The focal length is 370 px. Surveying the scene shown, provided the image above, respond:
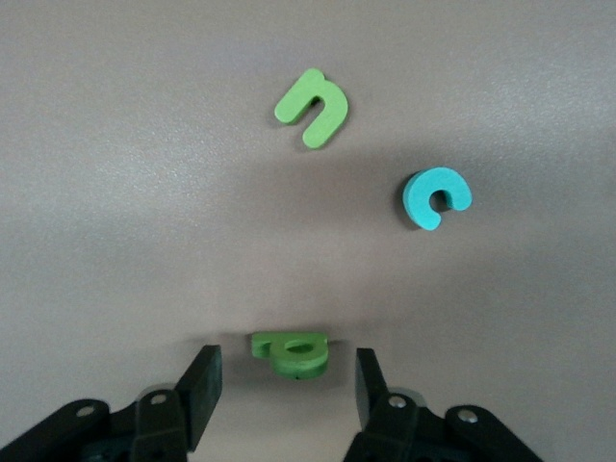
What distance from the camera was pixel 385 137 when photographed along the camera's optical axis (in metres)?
0.151

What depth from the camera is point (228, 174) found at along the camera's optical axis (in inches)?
6.04

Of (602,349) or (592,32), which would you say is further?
(602,349)

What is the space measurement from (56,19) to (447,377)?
22.0cm

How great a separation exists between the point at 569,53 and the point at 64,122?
204 millimetres

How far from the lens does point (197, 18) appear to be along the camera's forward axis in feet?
0.473

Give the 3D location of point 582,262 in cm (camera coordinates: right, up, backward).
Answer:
(11.7, -1.2, -15.9)

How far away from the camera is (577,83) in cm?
14.8

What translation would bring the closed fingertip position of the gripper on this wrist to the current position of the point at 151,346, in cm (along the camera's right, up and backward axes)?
(-6.0, 1.3, 0.0)

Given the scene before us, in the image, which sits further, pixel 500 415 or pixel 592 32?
pixel 500 415

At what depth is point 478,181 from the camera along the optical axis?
15.4 centimetres

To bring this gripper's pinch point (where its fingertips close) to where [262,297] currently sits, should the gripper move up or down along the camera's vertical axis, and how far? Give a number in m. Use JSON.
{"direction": "up", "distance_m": 0.035}

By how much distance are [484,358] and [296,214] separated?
0.106 meters

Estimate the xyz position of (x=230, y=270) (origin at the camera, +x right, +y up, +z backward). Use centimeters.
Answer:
(-3.4, -1.5, -16.0)

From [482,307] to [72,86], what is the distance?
0.194 metres

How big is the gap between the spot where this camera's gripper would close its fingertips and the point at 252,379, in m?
0.016

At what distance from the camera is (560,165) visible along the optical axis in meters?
0.153

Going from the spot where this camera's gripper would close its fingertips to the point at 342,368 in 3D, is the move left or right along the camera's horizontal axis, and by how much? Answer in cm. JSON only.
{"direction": "right", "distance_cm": 2.4}

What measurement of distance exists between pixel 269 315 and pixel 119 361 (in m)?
0.071

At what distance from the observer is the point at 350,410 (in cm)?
16.9

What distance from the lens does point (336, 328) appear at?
0.536 ft

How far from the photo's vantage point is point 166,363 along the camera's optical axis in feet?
0.544

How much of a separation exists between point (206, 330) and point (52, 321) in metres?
0.068

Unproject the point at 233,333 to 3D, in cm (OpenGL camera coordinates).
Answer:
(-3.4, -4.3, -16.4)
